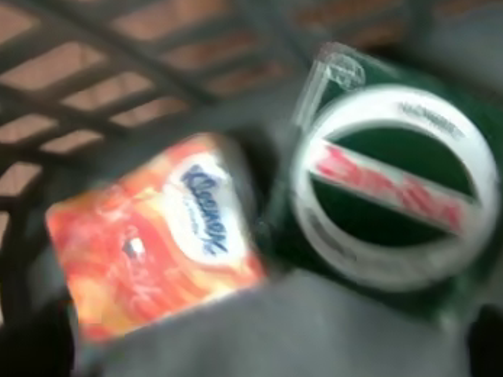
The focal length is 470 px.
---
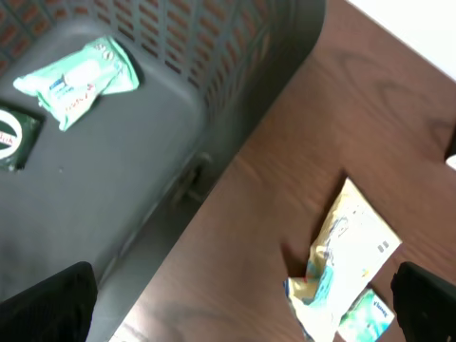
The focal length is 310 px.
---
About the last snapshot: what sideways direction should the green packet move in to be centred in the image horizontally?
right
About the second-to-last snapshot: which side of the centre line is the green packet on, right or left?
right
